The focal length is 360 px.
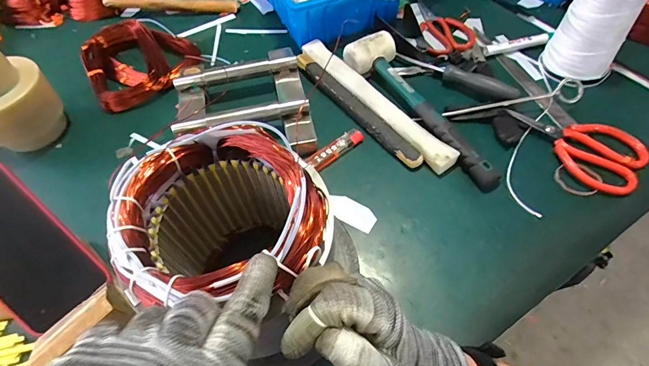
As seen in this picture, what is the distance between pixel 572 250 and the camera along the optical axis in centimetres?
38.2

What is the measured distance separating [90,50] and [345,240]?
51.5 centimetres

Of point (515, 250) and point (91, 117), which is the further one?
point (91, 117)

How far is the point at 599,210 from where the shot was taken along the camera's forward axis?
40.3cm

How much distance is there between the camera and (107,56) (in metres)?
0.58

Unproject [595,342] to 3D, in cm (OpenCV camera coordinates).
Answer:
(73.1, 43.0, 96.4)

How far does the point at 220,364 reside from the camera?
0.516ft

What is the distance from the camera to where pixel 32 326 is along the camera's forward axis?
33.8 cm

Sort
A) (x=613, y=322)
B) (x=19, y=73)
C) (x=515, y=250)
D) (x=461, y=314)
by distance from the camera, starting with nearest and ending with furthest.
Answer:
(x=461, y=314), (x=515, y=250), (x=19, y=73), (x=613, y=322)

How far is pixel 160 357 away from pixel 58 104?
0.50 metres

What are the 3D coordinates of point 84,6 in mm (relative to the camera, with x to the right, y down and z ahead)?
(-456, -335, 680)

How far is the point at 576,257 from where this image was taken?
37.9cm

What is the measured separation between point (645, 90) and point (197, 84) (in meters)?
0.62

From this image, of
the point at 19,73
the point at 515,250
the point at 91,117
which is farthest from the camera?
the point at 91,117

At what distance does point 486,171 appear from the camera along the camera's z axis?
425 millimetres

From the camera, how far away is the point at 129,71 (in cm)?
57.1

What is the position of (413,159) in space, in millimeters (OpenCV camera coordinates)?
(110, -28, 441)

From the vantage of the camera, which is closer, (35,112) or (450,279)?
(450,279)

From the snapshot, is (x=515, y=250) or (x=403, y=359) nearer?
(x=403, y=359)

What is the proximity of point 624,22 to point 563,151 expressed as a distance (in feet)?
0.56

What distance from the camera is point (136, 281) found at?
21.1cm

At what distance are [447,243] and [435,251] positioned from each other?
0.056 feet

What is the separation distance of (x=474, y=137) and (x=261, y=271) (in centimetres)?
38.1
